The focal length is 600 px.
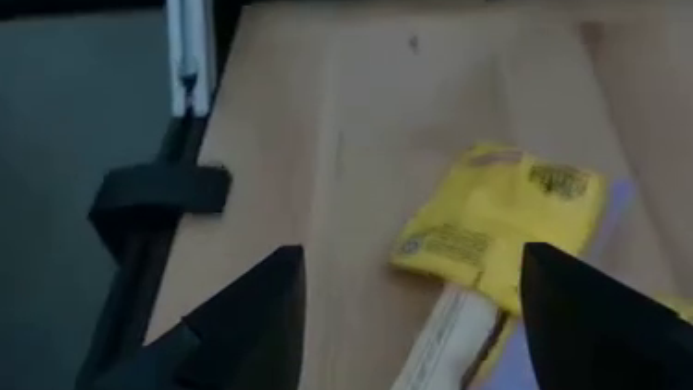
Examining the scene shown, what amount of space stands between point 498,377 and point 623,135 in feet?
0.444

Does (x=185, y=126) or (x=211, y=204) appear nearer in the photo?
(x=211, y=204)

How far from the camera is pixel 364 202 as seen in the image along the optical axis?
25.5cm

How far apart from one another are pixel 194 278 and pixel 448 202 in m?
0.104

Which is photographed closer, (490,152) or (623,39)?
(490,152)

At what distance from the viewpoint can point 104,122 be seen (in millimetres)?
312

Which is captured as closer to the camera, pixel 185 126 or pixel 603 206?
pixel 603 206

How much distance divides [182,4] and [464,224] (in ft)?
0.630

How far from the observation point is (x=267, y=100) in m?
0.307

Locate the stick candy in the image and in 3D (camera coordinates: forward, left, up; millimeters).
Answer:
(433,365), at (200, -29, -56)

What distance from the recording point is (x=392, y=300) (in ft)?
0.729

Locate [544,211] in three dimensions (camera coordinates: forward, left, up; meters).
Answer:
(0.229, -0.075, -0.006)

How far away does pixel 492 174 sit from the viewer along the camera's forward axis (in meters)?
0.244

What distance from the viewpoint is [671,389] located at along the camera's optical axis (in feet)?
0.204

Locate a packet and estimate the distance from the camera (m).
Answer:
[499,215], 0.230 m

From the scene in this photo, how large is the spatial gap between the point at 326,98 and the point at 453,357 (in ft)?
0.497

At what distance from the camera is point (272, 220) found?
253mm

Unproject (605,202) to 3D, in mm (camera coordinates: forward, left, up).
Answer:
(242, -104, -3)

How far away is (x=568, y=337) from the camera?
0.280ft
